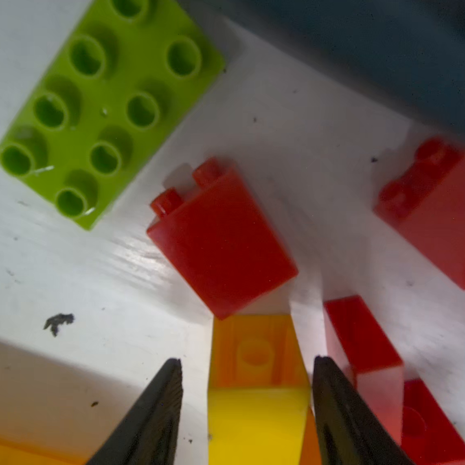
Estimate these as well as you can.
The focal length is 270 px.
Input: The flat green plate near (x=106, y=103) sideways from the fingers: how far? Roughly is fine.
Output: 4 centimetres left, approximately.
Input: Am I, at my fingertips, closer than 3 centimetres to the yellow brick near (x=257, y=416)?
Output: Yes.
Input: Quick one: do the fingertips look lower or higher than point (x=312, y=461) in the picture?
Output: In the picture, the fingertips appear higher than point (x=312, y=461).
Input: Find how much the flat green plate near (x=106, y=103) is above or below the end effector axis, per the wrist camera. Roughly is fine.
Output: Looks like 8 centimetres up.
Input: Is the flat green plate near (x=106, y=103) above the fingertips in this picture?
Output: Yes.
